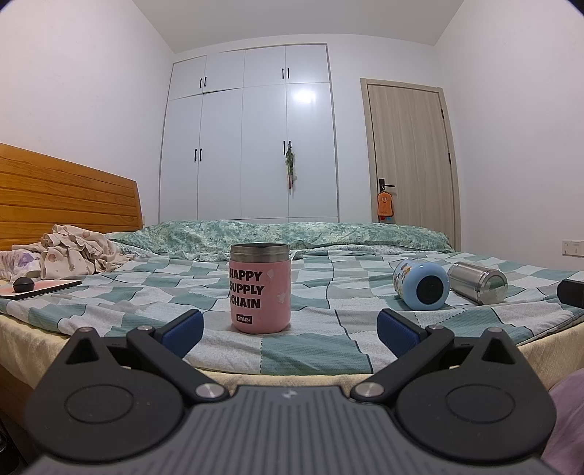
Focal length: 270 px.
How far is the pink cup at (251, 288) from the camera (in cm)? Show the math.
Real size ≈ 7.9 cm
Opposite edges: (230, 288), (290, 288)
Apparent size = 290 - 230 = 60 px
Depth = focal length · real size / apparent size = 270 · 7.9 / 60 = 35.5 cm
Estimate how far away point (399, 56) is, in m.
2.31
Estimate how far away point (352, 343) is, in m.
0.28
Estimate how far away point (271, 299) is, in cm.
33.5
